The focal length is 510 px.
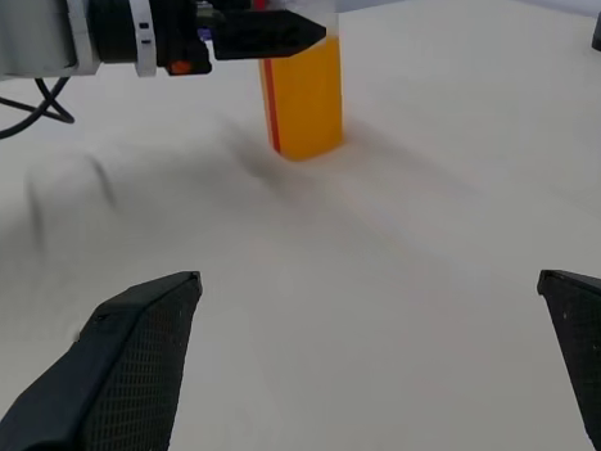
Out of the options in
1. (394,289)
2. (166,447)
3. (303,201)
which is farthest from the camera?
(303,201)

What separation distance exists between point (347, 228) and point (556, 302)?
24.3 cm

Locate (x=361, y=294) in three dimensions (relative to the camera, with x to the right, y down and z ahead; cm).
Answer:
(3.5, 3.9, 28.3)

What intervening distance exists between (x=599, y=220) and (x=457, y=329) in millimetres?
138

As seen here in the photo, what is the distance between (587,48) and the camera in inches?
23.08

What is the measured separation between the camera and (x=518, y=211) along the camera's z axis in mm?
333

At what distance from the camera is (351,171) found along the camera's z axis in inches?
15.74

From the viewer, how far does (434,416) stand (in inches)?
8.48

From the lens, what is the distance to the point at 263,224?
0.351 metres

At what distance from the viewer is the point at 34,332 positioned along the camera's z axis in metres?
0.285

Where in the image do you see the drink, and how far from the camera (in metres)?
(302,99), 0.378 metres

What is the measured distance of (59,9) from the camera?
0.998 feet

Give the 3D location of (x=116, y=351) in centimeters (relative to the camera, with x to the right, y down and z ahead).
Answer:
(-2.4, 1.7, 6.7)

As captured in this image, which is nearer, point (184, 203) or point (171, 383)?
point (171, 383)

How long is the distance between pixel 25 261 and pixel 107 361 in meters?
0.316

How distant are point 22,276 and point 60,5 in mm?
168

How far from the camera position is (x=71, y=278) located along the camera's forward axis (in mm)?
323

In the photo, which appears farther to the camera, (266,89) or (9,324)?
(266,89)
